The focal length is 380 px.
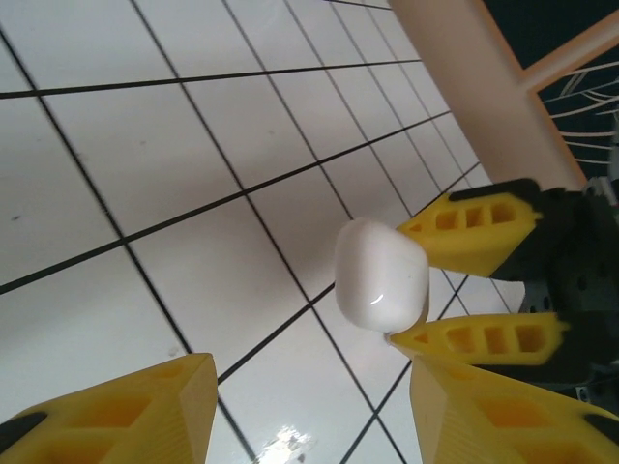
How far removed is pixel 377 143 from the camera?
17.73 inches

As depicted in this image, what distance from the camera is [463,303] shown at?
1.457 feet

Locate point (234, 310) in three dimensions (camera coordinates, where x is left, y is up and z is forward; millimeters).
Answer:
(48, -50, 252)

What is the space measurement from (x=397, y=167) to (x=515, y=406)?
41.1 cm

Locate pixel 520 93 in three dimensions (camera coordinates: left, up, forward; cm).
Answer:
(-35.8, 23.7, 63.6)

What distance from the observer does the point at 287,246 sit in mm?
303

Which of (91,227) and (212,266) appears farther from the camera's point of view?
(212,266)

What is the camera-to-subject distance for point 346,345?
0.304m

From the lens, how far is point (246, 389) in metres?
0.237

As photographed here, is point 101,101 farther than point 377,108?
No

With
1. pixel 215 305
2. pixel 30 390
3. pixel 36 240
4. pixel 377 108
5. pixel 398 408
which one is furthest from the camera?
pixel 377 108

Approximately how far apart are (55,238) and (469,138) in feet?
2.254

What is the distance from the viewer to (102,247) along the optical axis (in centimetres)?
21.4

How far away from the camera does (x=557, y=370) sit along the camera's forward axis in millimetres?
135

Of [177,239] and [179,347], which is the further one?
[177,239]

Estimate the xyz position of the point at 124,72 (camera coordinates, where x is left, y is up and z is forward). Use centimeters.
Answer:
(12.8, 11.2, 26.4)

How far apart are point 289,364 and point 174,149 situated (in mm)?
171

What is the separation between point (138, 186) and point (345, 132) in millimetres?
241

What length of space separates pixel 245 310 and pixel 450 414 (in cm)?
19.9

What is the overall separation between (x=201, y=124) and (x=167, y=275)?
0.125 m

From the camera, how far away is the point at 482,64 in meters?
0.652

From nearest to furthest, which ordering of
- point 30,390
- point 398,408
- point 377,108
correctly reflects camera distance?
point 30,390 → point 398,408 → point 377,108

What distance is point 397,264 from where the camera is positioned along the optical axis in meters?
0.156
